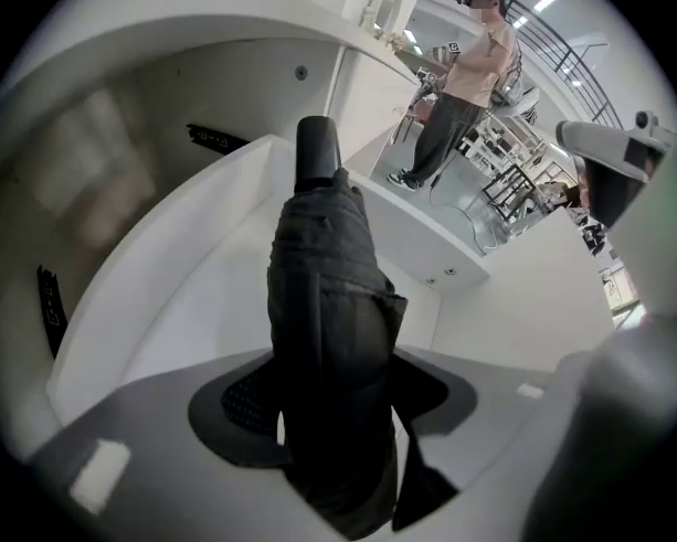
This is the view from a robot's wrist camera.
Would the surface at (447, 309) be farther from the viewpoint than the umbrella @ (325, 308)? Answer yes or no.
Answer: yes
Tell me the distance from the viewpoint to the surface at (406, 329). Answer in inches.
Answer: 7.1 in
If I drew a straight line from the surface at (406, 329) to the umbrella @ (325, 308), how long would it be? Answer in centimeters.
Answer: 14.9 cm
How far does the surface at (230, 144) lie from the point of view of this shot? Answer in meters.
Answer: 0.187 m
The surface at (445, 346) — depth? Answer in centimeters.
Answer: 16.1 cm
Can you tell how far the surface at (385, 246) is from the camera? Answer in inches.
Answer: 7.5 in
